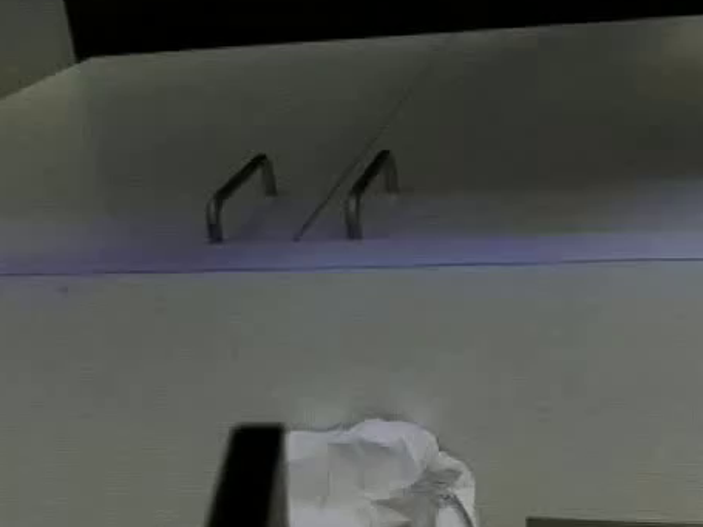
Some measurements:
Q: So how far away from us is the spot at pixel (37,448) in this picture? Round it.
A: 59 cm.
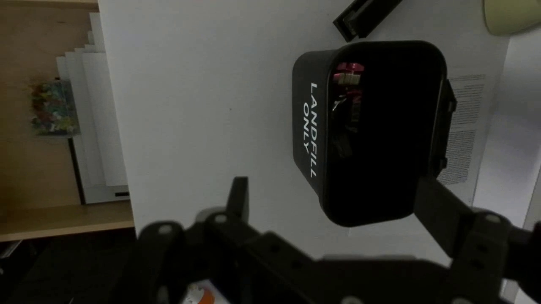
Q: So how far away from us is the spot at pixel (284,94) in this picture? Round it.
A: 44 cm.
